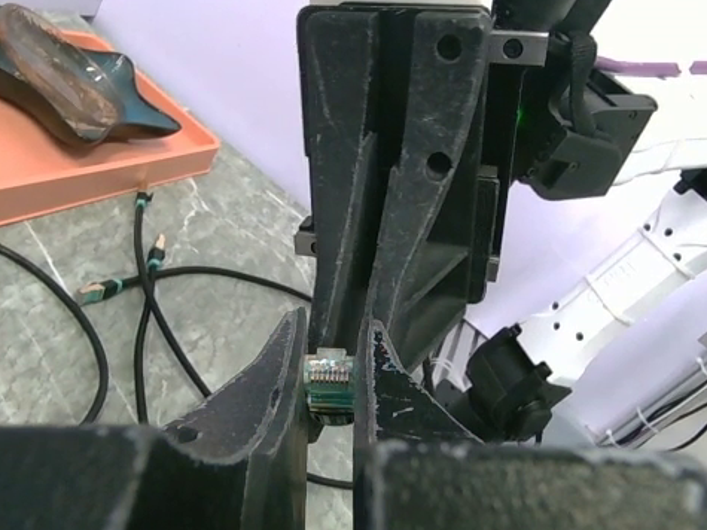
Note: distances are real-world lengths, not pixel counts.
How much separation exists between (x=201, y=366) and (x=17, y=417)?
0.150 metres

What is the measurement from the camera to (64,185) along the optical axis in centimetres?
50.5

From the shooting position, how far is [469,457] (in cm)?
3.3

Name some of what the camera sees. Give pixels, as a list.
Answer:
- clear plug (329, 383)

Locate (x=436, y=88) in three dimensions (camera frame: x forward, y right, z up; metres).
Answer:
(0.163, 0.023, 0.049)

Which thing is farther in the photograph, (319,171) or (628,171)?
(628,171)

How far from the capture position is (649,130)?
317 mm

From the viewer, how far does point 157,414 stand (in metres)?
0.425

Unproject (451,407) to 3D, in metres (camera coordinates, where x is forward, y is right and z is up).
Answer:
(0.587, 0.099, -0.143)

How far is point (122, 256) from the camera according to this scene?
52.7 cm

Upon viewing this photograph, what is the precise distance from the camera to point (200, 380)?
464 mm

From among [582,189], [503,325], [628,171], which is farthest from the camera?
[503,325]

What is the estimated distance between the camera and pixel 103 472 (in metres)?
0.033

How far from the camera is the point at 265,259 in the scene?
0.668 meters

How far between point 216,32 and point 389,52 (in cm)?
75.2

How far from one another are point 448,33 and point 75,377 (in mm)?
361

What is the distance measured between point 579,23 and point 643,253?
27.9 cm

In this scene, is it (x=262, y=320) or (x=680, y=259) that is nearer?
(x=680, y=259)
